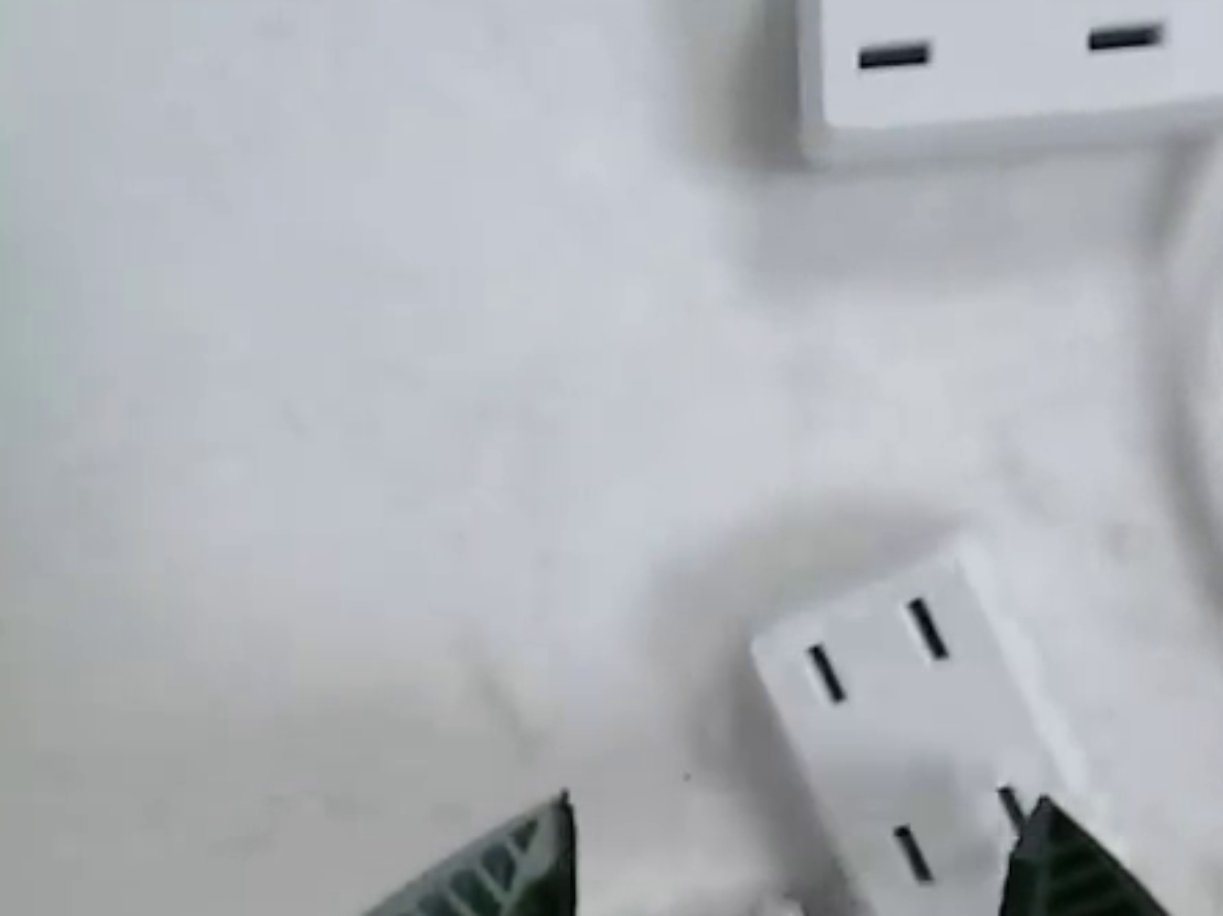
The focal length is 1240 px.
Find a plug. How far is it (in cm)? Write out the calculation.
Position in the image: (900, 687)
Edges: (826, 832), (1056, 730)
Size in pixels = √((1056 - 826)² + (832 - 730)²) = 252 px
Real size ≈ 2.8 cm
Distance from the camera = focal length · real size / size in pixels = 1240 · 2.8 / 252 = 13.8 cm
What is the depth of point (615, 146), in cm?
12.3
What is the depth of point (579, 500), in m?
0.13
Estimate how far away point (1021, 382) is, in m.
0.13
